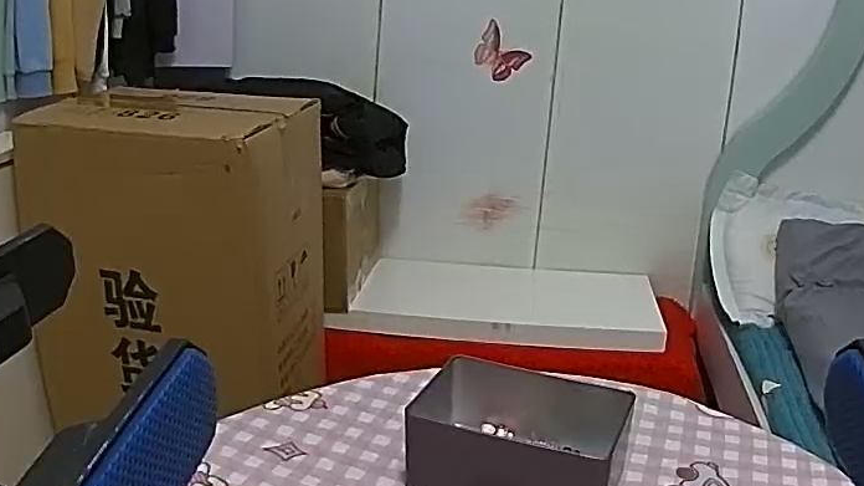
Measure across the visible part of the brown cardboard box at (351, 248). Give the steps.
Physical size ≈ 23.2 cm
Edge pixels: (351, 184), (351, 300)
Apparent size = 300 − 184 = 116 px
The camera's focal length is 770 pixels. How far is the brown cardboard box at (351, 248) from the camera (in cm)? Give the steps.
Distance = focal length × physical size ÷ apparent size = 770 × 23.2 ÷ 116 = 154.0 cm
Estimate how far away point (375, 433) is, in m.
0.56
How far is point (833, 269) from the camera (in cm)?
138.2
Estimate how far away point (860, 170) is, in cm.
168.2
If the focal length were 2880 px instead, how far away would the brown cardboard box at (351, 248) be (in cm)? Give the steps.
Distance = focal length × physical size ÷ apparent size = 2880 × 23.2 ÷ 116 = 576.0 cm
